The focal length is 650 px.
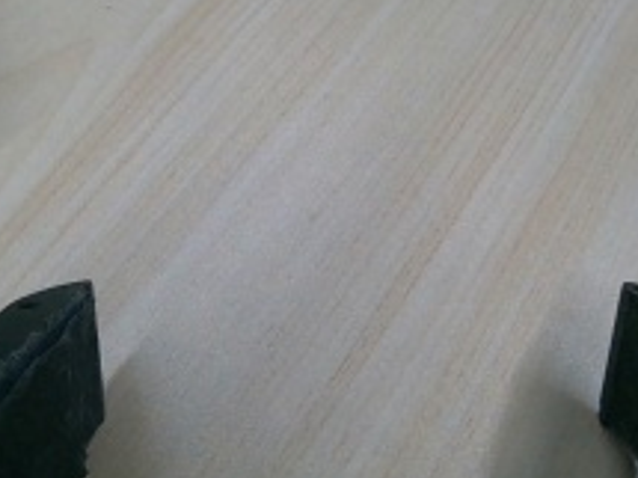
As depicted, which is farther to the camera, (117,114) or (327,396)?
(117,114)

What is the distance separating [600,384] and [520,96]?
0.207 ft

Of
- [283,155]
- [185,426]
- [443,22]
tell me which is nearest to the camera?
[185,426]

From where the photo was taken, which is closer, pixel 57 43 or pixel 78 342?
pixel 78 342

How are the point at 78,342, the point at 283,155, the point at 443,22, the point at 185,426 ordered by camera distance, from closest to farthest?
the point at 78,342
the point at 185,426
the point at 283,155
the point at 443,22

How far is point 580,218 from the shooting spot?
0.12 meters

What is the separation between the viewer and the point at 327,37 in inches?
5.77

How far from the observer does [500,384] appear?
0.350 feet

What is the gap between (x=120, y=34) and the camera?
5.74 inches

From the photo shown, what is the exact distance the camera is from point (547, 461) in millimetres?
101

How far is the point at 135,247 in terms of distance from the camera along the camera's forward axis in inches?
4.64

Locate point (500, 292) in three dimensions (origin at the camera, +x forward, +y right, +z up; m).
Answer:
(0.116, 0.032, -0.010)

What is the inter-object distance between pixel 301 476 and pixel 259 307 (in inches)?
1.17

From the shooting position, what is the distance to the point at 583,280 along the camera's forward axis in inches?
4.62

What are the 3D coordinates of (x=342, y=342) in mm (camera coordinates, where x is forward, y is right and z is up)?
(110, 4, -18)

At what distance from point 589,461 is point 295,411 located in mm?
47

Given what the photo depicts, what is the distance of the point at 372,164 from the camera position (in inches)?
5.07

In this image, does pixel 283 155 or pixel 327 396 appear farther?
pixel 283 155

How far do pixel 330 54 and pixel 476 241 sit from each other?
54mm

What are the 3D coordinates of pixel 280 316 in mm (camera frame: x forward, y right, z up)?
(112, -7, -14)

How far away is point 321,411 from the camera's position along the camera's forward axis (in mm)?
103

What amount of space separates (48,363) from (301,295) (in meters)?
0.05
